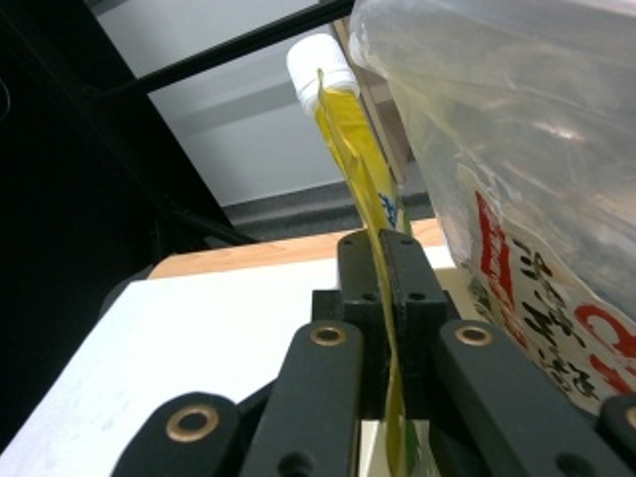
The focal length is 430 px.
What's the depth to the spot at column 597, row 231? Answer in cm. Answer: Its depth is about 8.1 cm.
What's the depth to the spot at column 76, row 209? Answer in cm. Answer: Its depth is about 135.8 cm.
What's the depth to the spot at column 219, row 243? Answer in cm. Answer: Its depth is about 164.8 cm.
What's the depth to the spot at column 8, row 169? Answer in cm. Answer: Its depth is about 121.7 cm.
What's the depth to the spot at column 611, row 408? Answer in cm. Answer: Its depth is about 5.5 cm.
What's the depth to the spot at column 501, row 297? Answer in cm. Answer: Its depth is about 14.5 cm.
